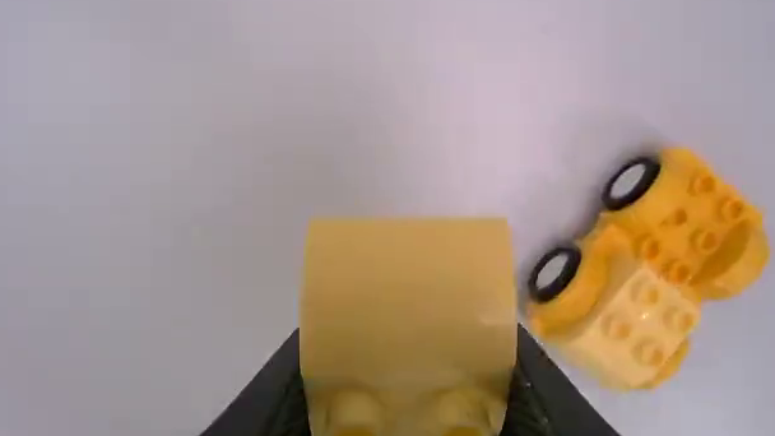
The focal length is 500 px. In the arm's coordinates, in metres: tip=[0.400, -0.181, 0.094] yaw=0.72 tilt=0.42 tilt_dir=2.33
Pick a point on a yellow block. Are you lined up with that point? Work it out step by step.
Yellow block: pixel (408, 298)
Spot straight below the gripper: (408, 349)
Error right in the picture ≈ 0.000 m
Error up in the picture ≈ 0.016 m
Picture right, in the arm's axes = (cos(yaw), sin(yaw)) = (cos(0.72), sin(0.72)) = (0.752, 0.659)
Picture up, in the arm's axes = (-sin(yaw), cos(yaw)) = (-0.659, 0.752)
Move = error right × picture right + error up × picture up = 0.000 × (0.752, 0.659) + 0.016 × (-0.659, 0.752) = (-0.011, 0.012) m
Target = tip + move = (0.400, -0.181) + (-0.011, 0.012) = (0.389, -0.169) m
Length of the move = √((-0.011)² + 0.012²) = 0.016 m
Lined up (within 0.02 m)? 0.016 < 0.02, so yes
